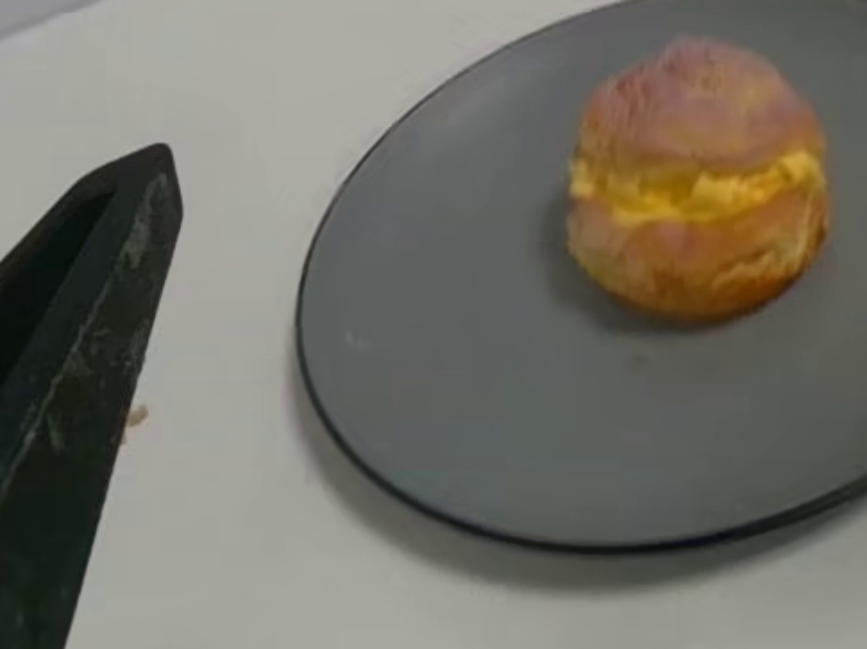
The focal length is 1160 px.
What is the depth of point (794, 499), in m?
0.262
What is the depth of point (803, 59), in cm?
38.1
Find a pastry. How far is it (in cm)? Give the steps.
Location: (698, 177)
Edges: (690, 321), (710, 39)
Apparent span = sqrt((710 - 690)**2 + (321 - 39)**2) = 283 px
Physical span ~ 7.6 cm
Depth = focal length * physical span / apparent span = 1160 * 7.6 / 283 = 31.2 cm
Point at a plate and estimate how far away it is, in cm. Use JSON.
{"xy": [471, 397], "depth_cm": 32.4}
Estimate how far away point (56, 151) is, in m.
0.519
